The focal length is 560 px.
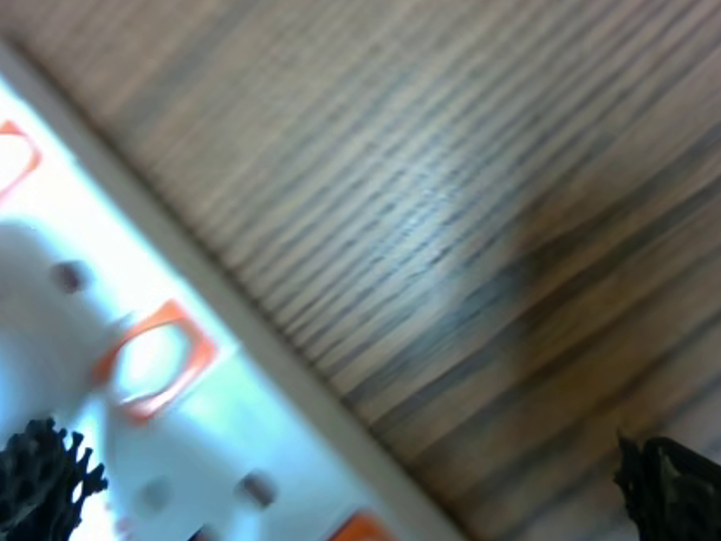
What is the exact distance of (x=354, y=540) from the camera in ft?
0.340

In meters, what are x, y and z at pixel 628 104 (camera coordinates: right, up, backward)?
(0.051, 0.032, -0.106)

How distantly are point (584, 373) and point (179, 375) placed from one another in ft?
0.260

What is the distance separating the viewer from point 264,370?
0.112 metres

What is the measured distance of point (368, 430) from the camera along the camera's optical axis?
12.3cm

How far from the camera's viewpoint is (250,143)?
0.127 metres

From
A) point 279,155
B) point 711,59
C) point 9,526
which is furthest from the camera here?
point 279,155

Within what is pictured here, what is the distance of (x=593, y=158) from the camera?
0.109 m

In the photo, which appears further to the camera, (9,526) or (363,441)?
(363,441)

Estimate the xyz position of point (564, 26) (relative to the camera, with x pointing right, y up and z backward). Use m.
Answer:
(0.040, 0.048, -0.109)

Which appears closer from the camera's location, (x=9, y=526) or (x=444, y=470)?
(x=9, y=526)

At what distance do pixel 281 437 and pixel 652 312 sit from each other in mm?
75

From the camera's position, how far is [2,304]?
9.4 centimetres

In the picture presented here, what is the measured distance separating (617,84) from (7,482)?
121 millimetres

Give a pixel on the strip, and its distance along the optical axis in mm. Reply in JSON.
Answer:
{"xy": [6, 278], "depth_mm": 99}

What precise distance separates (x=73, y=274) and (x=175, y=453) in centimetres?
4.1

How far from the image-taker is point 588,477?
0.112m

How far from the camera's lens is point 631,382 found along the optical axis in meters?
0.109
